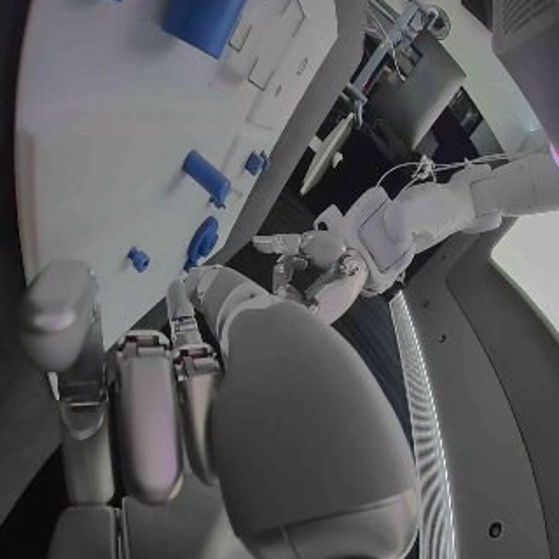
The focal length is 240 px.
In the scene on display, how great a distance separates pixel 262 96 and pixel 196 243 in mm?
172

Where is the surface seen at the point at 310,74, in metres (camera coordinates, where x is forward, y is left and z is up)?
(0.309, -0.052, 0.243)

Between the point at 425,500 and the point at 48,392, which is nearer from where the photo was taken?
the point at 48,392

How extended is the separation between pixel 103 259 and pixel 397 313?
9.347ft

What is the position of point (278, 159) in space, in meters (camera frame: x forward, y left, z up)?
(0.518, -0.003, 0.217)

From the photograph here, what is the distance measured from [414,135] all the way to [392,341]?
158.9cm

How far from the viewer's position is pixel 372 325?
2.197 m

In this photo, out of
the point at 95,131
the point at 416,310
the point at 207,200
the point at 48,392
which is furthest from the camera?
the point at 416,310

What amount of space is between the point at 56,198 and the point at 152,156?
6.8cm

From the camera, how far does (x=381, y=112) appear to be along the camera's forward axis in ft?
4.257

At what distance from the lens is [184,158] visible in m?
0.168

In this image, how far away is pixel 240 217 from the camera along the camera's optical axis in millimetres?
528

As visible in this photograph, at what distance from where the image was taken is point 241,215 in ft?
1.767

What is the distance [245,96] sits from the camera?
212 mm

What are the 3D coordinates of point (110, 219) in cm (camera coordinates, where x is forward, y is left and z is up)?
(12.0, 10.1, 3.4)

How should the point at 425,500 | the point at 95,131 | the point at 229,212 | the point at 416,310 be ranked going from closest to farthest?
the point at 95,131
the point at 229,212
the point at 425,500
the point at 416,310

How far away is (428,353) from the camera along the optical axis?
183.6 cm

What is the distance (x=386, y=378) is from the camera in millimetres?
1859

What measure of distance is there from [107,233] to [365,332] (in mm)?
2170

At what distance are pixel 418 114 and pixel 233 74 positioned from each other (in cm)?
142.5

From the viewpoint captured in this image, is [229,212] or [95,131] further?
[229,212]

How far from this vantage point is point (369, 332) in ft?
6.868

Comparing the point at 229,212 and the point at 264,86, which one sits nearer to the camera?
the point at 264,86
